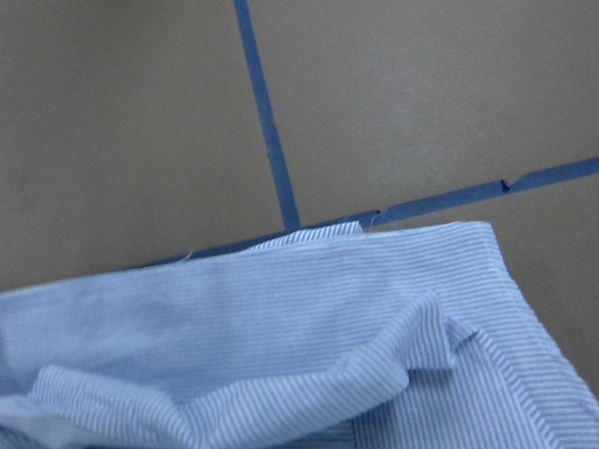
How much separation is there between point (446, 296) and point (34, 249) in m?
0.252

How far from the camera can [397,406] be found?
0.193 meters

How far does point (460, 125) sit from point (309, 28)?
0.133 meters

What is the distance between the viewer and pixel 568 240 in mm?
232

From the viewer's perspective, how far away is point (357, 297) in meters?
0.217

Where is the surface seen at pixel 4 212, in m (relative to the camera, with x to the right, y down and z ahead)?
(-0.200, -0.007, 0.291)

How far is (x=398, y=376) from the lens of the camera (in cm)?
17.7

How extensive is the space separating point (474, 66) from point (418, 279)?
157 mm

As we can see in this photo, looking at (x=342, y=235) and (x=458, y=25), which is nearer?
(x=342, y=235)

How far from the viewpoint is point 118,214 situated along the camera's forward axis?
0.278 metres

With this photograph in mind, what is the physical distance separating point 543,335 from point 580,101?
155 millimetres

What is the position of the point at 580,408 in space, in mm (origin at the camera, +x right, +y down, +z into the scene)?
(117, 77, 180)

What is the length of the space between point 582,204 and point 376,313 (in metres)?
0.133

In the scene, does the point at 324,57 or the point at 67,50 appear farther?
the point at 67,50

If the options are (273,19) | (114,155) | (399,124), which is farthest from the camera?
(273,19)

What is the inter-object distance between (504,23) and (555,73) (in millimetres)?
51

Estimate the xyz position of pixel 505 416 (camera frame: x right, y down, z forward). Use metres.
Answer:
(0.087, 0.082, 0.182)

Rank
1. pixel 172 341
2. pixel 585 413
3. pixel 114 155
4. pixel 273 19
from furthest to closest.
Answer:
pixel 273 19 → pixel 114 155 → pixel 172 341 → pixel 585 413

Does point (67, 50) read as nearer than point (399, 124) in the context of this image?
No

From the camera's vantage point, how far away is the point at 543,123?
26.1 cm

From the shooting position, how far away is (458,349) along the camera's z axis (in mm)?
196

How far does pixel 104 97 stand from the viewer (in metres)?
0.318

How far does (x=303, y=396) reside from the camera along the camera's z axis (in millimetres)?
171
